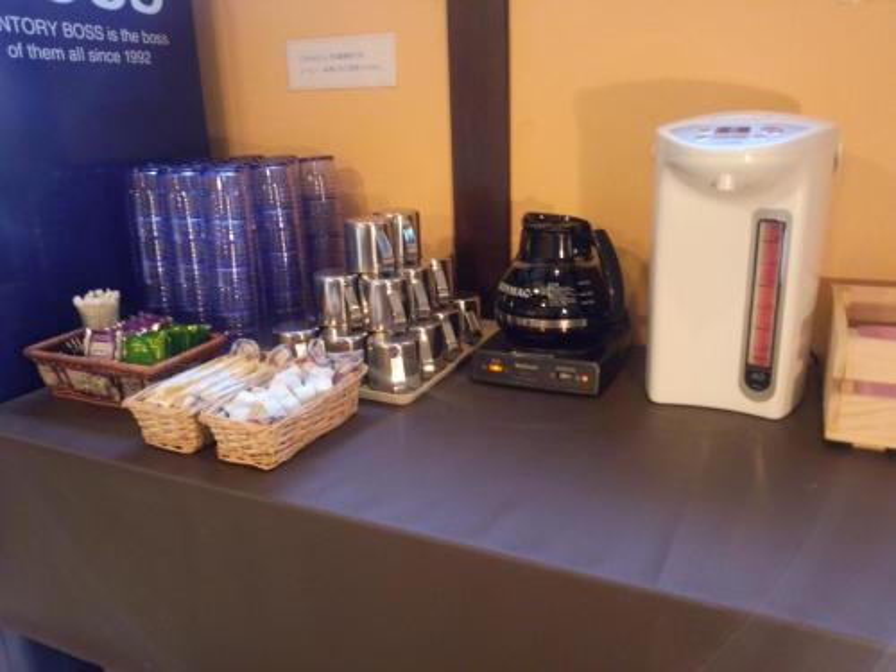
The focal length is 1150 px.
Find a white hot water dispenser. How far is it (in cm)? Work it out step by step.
Pixel: (737, 258)
Opposite edges: (719, 405), (758, 112)
Apparent size = sqrt((758 - 719)^2 + (405 - 112)^2) = 296 px
Real size ≈ 34.9 cm
Depth = focal length * real size / apparent size = 1150 * 34.9 / 296 = 135.6 cm
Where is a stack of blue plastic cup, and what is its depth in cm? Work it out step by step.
Pixel: (233, 249)
Opposite edges: (226, 163), (241, 336)
Apparent size = sqrt((241 - 226)^2 + (336 - 163)^2) = 174 px
Real size ≈ 25.3 cm
Depth = focal length * real size / apparent size = 1150 * 25.3 / 174 = 167.2 cm
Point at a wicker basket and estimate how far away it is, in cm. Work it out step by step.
Pixel: (108, 371)
Opposite edges: (40, 373), (223, 346)
Apparent size = sqrt((223 - 40)^2 + (373 - 346)^2) = 185 px
Real size ≈ 24.6 cm
Depth = focal length * real size / apparent size = 1150 * 24.6 / 185 = 152.9 cm
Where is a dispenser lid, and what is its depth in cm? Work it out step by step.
Pixel: (742, 129)
Opposite edges: (658, 135), (834, 126)
Apparent size = sqrt((834 - 658)^2 + (135 - 126)^2) = 176 px
Real size ≈ 20.1 cm
Depth = focal length * real size / apparent size = 1150 * 20.1 / 176 = 131.3 cm
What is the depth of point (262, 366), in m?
1.484
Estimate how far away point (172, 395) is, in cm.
140.0
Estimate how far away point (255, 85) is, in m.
1.913
